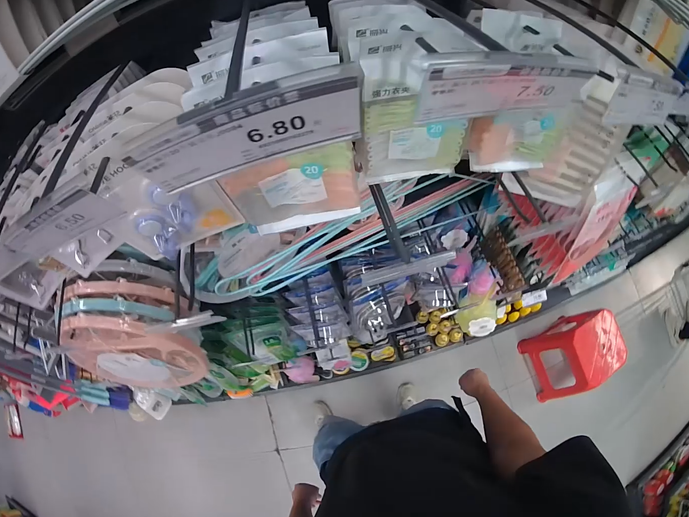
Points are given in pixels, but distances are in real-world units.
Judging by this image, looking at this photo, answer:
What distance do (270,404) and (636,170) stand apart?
1.706 m

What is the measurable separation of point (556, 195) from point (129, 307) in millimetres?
718

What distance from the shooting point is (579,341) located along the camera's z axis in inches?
38.72

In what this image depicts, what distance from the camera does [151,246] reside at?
0.911 feet

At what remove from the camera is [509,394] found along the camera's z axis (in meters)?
1.374

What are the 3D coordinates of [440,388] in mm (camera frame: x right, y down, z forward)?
(464, 642, 1378)

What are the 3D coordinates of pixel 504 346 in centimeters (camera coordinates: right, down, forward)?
(81.7, 45.6, 139.6)

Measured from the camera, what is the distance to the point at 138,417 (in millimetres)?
1201

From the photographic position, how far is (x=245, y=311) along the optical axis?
31.77 inches

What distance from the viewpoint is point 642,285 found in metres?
1.403

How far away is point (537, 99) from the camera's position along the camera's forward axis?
123mm

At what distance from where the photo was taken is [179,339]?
481 mm

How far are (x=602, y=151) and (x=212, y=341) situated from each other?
991 mm

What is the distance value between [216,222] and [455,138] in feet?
0.860

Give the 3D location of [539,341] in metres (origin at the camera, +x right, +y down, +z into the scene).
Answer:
(1.003, 0.435, 1.329)

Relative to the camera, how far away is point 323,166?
9.73 inches

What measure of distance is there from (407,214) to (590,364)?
108.8cm
